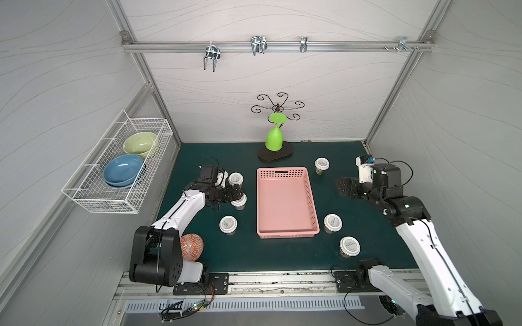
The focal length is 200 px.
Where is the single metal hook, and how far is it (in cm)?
(303, 46), 79.7 cm
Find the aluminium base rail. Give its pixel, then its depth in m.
(239, 283), 0.763 m
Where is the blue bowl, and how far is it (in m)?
(122, 171), 0.664 m
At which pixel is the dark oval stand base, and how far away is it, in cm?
(265, 154), 117.0 cm
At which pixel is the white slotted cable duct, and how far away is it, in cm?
(259, 303), 71.4 cm
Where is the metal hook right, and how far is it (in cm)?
(403, 43), 78.2 cm
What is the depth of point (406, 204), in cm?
48.5
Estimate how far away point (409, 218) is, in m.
0.47
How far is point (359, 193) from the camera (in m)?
0.64
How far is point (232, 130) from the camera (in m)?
1.19
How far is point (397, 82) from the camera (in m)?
0.96
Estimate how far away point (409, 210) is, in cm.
47.7
